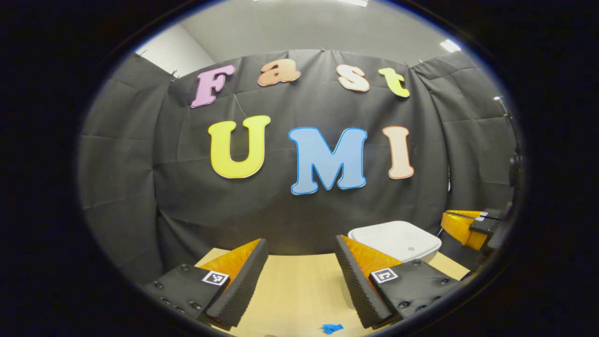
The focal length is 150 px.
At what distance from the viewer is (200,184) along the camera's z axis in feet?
1.741

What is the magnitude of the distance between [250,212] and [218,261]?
0.493 metres

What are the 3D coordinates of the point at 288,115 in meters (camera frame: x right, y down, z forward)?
(-0.038, -0.239, 0.519)

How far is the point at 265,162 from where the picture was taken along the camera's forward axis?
536 millimetres

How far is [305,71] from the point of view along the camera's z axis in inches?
20.37

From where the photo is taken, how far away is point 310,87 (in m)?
0.517

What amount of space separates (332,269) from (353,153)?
49.9cm

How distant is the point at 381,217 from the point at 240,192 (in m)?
0.571

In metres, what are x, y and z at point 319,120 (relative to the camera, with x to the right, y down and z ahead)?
(0.080, -0.217, 0.518)

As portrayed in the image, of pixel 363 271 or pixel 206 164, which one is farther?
pixel 206 164

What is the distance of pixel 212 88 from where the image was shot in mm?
528

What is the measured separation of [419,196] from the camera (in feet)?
1.684

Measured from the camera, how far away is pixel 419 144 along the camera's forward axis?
50.1cm

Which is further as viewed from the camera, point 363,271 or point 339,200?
point 339,200

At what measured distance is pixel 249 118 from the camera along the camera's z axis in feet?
1.711

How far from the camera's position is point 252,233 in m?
0.545

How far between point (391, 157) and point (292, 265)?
0.608 m

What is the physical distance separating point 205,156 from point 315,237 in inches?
22.72

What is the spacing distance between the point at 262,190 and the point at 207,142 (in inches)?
13.04

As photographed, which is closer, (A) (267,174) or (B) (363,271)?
(B) (363,271)

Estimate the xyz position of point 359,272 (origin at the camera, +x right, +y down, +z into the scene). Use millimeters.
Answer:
(36, 68, 65)
